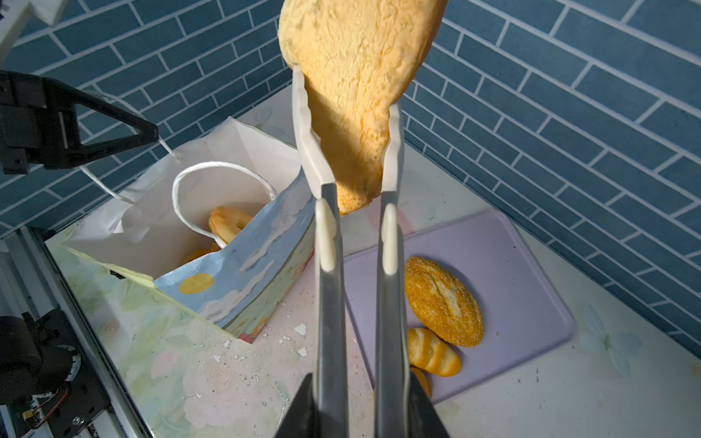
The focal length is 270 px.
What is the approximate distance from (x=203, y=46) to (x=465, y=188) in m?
0.642

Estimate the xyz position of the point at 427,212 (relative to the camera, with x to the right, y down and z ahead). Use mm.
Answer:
(170, -12, 596)

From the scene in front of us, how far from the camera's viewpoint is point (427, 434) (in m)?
0.064

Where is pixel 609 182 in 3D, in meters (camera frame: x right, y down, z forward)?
(0.413, -0.054, 0.426)

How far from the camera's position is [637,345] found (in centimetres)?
47.6

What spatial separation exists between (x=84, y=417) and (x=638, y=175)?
35.25 inches

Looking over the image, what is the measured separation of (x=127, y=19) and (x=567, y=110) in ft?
2.454

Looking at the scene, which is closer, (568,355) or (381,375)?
(381,375)

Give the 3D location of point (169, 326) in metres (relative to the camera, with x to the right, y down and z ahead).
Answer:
(-0.318, 0.178, 0.480)

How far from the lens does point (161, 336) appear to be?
0.473 meters

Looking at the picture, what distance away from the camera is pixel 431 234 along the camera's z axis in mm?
567

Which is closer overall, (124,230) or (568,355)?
(124,230)

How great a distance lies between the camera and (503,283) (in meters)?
0.522

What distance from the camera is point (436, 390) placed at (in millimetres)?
433

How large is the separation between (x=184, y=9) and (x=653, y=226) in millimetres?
897

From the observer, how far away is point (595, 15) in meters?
0.336

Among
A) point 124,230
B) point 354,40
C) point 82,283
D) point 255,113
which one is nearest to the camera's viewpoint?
point 354,40

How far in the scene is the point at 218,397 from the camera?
0.431 m

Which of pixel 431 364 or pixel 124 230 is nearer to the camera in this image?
pixel 124 230

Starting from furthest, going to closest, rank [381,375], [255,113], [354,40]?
1. [255,113]
2. [354,40]
3. [381,375]

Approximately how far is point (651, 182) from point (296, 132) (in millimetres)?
526

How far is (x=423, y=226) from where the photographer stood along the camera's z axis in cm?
58.0

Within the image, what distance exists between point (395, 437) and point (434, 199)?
57.3 cm
